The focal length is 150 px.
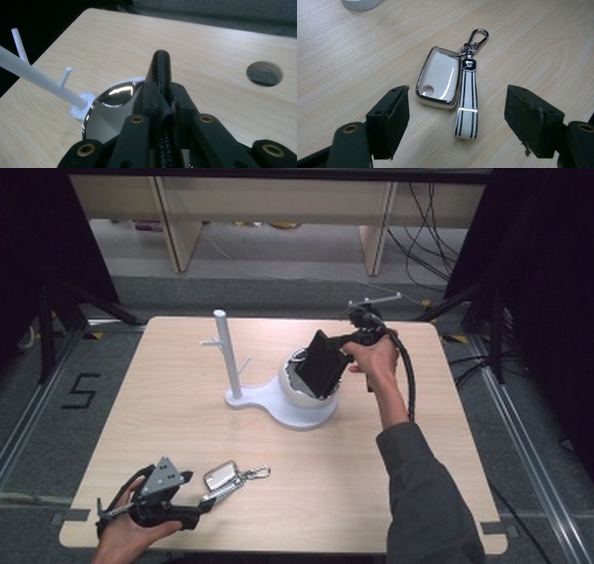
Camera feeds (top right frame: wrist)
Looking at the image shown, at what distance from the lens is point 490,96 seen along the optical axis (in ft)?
0.519

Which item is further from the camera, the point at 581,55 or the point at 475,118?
the point at 581,55

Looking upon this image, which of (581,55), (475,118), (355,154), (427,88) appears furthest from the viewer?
(581,55)

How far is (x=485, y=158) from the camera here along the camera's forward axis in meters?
0.128

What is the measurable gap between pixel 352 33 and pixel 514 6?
0.243 metres

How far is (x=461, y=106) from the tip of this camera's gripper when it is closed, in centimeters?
2.4

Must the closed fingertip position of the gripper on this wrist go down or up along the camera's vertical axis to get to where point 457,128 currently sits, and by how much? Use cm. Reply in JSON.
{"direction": "down", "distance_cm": 2.9}

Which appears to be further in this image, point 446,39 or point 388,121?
point 446,39

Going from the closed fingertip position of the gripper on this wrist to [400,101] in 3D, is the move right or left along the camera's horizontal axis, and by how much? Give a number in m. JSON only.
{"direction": "left", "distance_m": 0.035}

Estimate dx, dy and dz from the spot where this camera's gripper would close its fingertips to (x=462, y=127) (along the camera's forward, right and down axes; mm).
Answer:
(12, 4, 28)

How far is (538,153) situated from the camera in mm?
69

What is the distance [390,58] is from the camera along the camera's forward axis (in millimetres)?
180

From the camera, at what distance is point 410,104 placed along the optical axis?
5.95 inches

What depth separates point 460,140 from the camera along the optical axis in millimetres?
135

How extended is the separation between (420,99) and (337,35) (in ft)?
0.495

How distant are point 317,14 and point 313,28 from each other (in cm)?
2.9

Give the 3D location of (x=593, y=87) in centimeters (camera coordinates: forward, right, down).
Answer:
(16.8, 16.5, 0.3)

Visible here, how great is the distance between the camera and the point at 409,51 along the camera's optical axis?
7.33 inches

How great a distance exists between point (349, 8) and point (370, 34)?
6.8 centimetres

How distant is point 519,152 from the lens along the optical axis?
0.431ft

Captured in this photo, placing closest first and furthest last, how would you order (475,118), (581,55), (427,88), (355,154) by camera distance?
(355,154)
(475,118)
(427,88)
(581,55)

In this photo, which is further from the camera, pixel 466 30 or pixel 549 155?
pixel 466 30

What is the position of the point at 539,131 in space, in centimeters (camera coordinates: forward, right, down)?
(6.8, 4.2, 2.1)

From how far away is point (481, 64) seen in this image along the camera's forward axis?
0.179 m

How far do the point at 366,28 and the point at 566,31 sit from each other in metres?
0.280

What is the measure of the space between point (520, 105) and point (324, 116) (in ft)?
0.550

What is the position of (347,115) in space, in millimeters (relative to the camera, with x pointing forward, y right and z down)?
(144, -94, 30)
